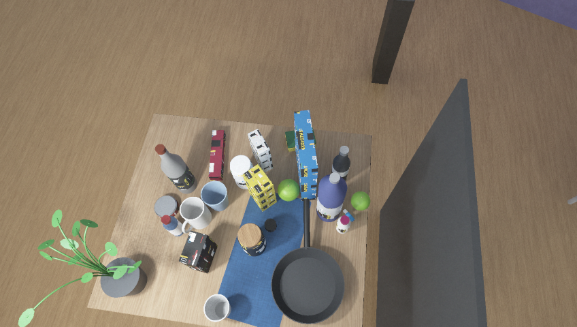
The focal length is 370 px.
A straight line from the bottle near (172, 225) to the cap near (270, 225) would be 0.33 m long.
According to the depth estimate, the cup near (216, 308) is 1.21 m from the camera.
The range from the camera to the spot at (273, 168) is 1.42 m.
